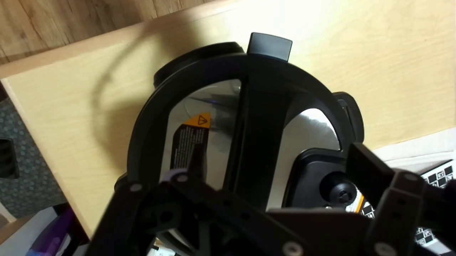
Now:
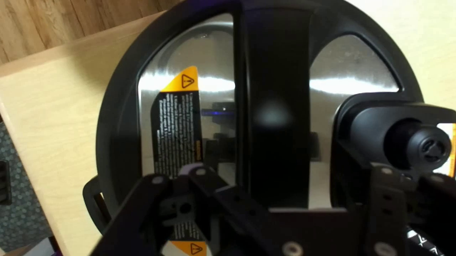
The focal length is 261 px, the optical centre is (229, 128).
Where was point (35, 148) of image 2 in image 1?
[50, 137]
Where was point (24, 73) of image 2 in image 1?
[35, 71]
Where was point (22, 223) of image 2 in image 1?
[31, 194]
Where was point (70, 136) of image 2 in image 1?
[81, 127]
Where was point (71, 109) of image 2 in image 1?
[81, 104]
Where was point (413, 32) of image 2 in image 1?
[379, 42]
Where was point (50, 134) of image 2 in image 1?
[63, 125]
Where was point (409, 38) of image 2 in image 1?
[376, 47]
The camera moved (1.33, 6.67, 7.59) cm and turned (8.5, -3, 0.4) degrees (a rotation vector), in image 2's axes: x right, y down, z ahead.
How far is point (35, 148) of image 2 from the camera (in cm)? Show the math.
In image 1: (50, 137)
Lens distortion: small
With the camera's turn undone = (50, 137) rotated by (-8.5, 3, -0.4) degrees = (67, 176)
Parallax in x = 67 − 35 = 32 px
Pixels from centre = 67 − 229 = -162 px
Depth = (focal length × move right − pixels from centre × move ahead) ÷ parallax = (261 × 1.33 − (-162) × 7.59) ÷ 32 = (347.13 − (-1229.58)) ÷ 32 = 1576.71 ÷ 32 = 49.3 cm
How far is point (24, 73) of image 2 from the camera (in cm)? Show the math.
In image 1: (35, 71)
Lens distortion: small
With the camera's turn undone = (35, 71) rotated by (-8.5, 3, -0.4) degrees = (59, 113)
Parallax in y = 113 − 73 = 40 px
Pixels from centre = 113 − 128 = -15 px
Depth = (focal length × move down − pixels from centre × move ahead) ÷ parallax = (261 × 6.67 − (-15) × 7.59) ÷ 40 = (1740.87 − (-113.85)) ÷ 40 = 1854.72 ÷ 40 = 46.4 cm
